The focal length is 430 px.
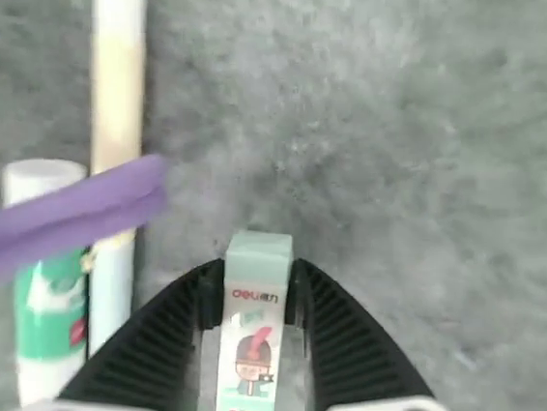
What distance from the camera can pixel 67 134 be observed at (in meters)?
0.13

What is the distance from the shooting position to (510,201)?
0.12m

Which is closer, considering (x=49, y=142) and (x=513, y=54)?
(x=513, y=54)

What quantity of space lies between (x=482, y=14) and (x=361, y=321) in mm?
84

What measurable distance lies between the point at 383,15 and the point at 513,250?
0.255 feet

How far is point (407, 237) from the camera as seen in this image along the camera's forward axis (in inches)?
5.14

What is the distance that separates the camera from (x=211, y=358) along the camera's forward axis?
151 millimetres

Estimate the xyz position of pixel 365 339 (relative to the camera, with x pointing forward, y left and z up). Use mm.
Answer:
(97, -21, -30)

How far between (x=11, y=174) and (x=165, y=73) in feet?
0.17

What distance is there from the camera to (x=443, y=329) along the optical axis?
5.41 inches

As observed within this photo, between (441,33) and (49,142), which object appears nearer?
(441,33)

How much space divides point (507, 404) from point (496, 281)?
45 millimetres

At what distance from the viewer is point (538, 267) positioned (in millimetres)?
129

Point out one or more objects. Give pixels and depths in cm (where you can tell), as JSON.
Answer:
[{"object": "purple zipper band", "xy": [63, 213]}, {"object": "pale green eraser", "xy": [251, 349], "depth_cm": 12.5}]

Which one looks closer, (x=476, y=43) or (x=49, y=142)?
(x=476, y=43)

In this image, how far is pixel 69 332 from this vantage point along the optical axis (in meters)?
0.14

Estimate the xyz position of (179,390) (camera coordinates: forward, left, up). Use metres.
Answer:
(0.083, 0.018, -0.035)

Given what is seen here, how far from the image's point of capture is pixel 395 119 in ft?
0.40
